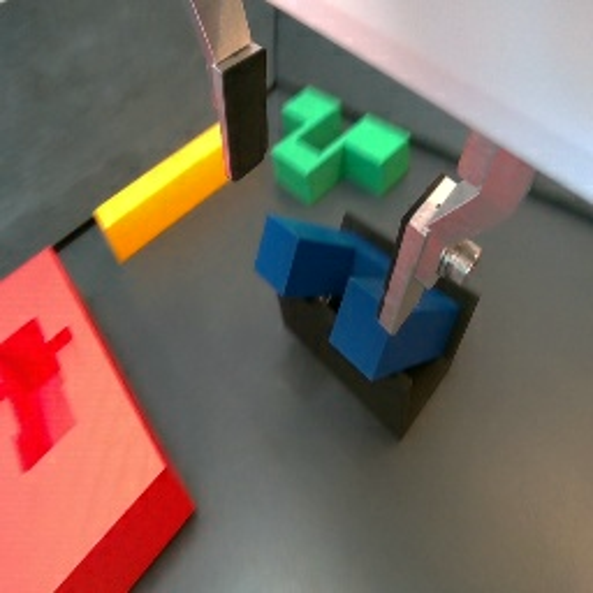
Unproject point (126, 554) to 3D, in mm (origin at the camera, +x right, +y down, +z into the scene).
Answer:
(-92, 108, 203)

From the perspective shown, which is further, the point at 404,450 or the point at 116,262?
the point at 116,262

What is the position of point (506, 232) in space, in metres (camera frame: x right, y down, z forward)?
(0.193, -0.044, 0.321)

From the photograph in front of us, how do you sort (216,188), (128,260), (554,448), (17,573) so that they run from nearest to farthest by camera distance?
(17,573) < (554,448) < (128,260) < (216,188)

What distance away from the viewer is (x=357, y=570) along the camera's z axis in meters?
0.205

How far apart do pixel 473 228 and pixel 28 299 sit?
0.333 metres

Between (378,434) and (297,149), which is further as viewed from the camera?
(297,149)

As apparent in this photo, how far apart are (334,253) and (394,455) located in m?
0.108

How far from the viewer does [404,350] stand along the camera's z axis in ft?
0.666

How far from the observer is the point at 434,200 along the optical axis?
10.6 centimetres

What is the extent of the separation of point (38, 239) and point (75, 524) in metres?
0.315

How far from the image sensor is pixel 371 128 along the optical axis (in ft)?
1.274

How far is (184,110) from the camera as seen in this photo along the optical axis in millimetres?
487

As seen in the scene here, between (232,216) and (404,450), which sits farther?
(232,216)

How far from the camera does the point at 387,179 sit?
0.373 m

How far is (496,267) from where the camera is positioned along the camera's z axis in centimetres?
30.2

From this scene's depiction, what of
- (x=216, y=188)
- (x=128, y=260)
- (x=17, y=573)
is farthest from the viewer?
(x=216, y=188)

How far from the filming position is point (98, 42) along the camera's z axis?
448 millimetres

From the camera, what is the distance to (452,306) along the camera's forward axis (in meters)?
0.242

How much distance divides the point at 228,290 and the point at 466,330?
0.205 meters

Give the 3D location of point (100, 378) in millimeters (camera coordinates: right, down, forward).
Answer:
(-126, 40, 240)

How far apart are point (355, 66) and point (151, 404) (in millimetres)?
391

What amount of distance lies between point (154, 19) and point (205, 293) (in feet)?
1.050
